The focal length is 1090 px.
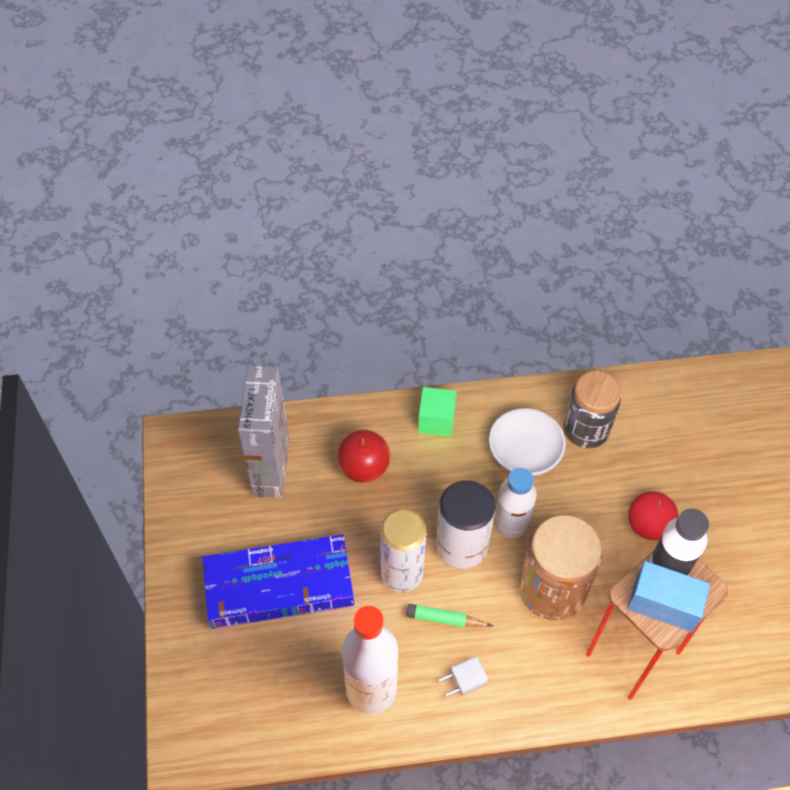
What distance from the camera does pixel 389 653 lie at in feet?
3.796

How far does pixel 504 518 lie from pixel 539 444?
14.9cm

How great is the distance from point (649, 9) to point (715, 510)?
2.334 metres

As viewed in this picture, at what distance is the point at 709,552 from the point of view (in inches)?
54.68

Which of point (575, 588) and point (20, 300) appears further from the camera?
point (20, 300)

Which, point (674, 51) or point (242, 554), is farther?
point (674, 51)

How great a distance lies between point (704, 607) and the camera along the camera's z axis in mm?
1095

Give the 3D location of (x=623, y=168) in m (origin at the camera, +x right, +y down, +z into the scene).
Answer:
(0.621, -0.614, 2.971)

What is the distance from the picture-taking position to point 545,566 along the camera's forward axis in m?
1.235

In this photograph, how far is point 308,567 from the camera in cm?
134.0

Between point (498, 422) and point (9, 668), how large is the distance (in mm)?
672

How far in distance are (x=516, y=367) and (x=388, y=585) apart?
1.345m

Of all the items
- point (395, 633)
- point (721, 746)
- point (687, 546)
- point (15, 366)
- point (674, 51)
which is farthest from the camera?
point (674, 51)

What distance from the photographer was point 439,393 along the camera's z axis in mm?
1459

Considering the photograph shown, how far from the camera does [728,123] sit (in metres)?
3.063

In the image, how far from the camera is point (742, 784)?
83.52 inches

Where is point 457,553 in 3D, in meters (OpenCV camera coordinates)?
(0.076, 0.193, 1.332)
